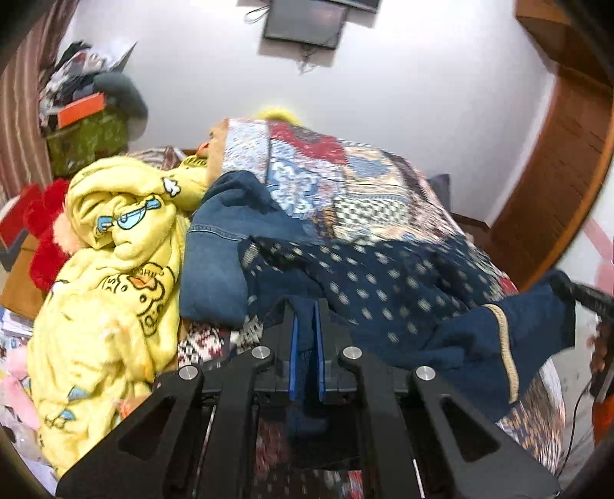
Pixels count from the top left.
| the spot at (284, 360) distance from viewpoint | 3 in. |
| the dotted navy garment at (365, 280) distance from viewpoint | 11 in. |
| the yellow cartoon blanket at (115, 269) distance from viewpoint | 10 in. |
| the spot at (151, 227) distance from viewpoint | 11 in. |
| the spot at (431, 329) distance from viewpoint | 9 in. |
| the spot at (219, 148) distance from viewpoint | 18 in. |
